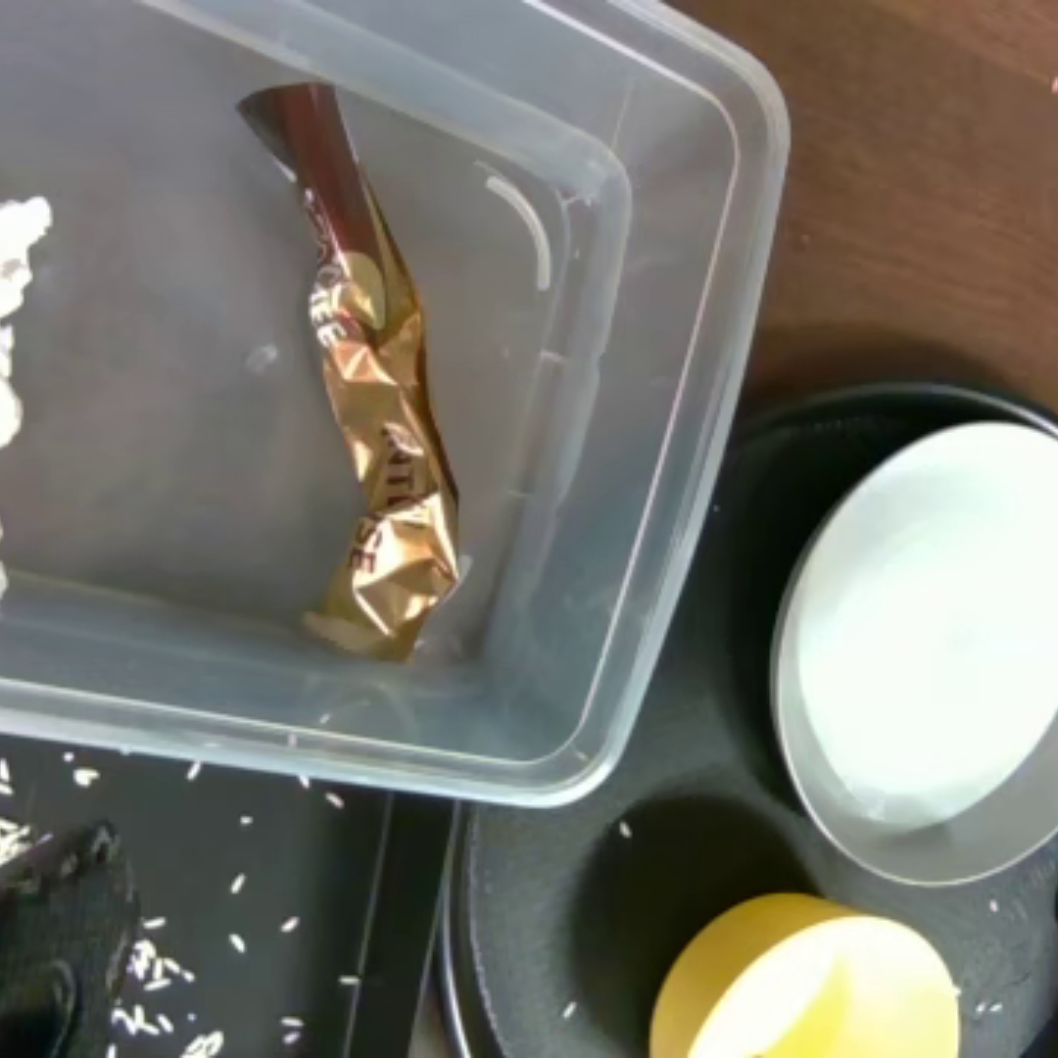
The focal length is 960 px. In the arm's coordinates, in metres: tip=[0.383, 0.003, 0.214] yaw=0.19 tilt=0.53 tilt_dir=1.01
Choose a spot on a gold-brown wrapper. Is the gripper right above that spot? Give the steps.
Gold-brown wrapper: at (398, 577)
Going straight down, the gripper lands at: (350, 595)
Gap right in the image ≈ 0.013 m
Gap up in the image ≈ 0.006 m
Image right, in the arm's axes = (cos(yaw), sin(yaw)) = (cos(0.19), sin(0.19)) = (0.982, 0.189)
Image up, in the arm's axes = (-sin(yaw), cos(yaw)) = (-0.189, 0.982)
Move = gap right × image right + gap up × image up = 0.013 × (0.982, 0.189) + 0.006 × (-0.189, 0.982) = (0.012, 0.008) m
New position = tip + move = (0.383, 0.003) + (0.012, 0.008) = (0.395, 0.011) m
Length of the move = √(0.012² + 0.008²) = 0.014 m
Lined up (within 0.02 m)? 0.014 < 0.02, so yes
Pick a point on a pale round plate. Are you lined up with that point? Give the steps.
Pale round plate: at (959, 648)
Going straight down, the gripper lands at: (350, 595)
Gap right in the image ≈ 0.250 m
Gap up in the image ≈ -0.038 m
Image right, in the arm's axes = (cos(yaw), sin(yaw)) = (cos(0.19), sin(0.19)) = (0.982, 0.189)
Image up, in the arm's axes = (-sin(yaw), cos(yaw)) = (-0.189, 0.982)
Move = gap right × image right + gap up × image up = 0.250 × (0.982, 0.189) + (-0.038) × (-0.189, 0.982) = (0.253, 0.010) m
New position = tip + move = (0.383, 0.003) + (0.253, 0.010) = (0.636, 0.013) m
Length of the move = √(0.253² + 0.010²) = 0.253 m
Lined up (within 0.02 m)? 0.253 ≥ 0.02, so no
